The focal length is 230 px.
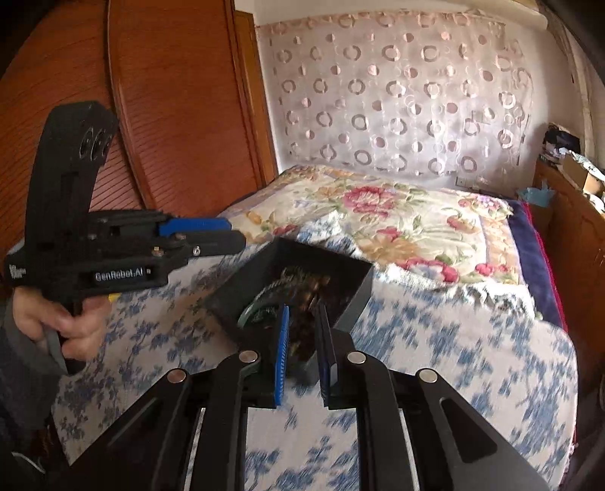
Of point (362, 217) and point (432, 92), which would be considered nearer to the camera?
point (362, 217)

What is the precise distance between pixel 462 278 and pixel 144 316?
776mm

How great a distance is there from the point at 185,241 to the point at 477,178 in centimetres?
207.9

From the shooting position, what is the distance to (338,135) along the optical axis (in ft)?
6.071

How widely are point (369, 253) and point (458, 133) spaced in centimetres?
150.0

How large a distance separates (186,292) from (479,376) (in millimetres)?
383

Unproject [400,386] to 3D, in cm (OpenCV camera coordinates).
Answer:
(3.5, 4.6, 6.6)

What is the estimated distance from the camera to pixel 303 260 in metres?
0.283

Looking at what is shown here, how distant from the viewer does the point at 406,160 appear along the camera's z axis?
5.564 ft

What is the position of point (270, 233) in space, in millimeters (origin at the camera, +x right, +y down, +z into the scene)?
(-120, -85, 909)

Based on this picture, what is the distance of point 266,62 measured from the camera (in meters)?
1.636

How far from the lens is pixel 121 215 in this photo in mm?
141

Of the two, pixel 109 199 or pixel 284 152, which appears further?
pixel 284 152

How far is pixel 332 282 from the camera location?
24.3cm

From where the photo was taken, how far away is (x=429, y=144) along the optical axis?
1513 millimetres

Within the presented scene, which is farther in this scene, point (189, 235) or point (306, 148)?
point (306, 148)

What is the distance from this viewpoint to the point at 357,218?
939mm

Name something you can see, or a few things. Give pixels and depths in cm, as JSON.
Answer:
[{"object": "wooden wardrobe", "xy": [170, 113], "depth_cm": 73.4}, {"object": "box", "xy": [359, 298], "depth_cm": 21.5}, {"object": "beads", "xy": [315, 283], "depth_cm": 24.5}]
